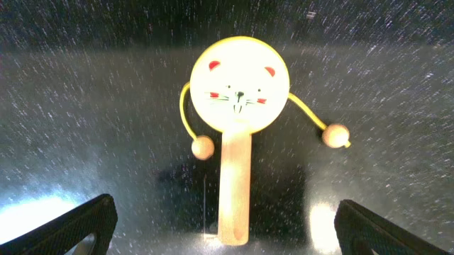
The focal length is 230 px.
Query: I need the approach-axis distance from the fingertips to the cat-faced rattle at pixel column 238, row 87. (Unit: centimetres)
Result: About 3 cm, forward only.
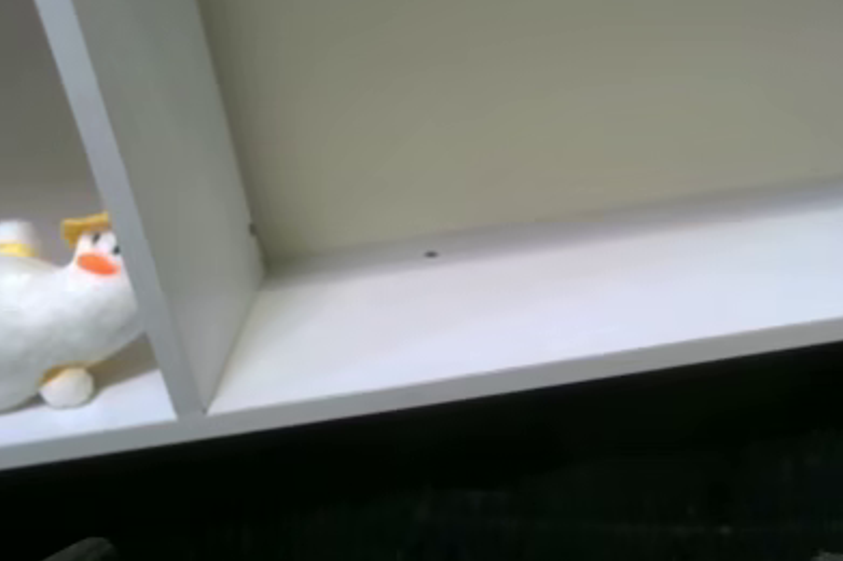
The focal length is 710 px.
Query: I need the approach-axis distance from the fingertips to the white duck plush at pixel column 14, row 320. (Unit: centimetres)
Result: About 19 cm, forward only.
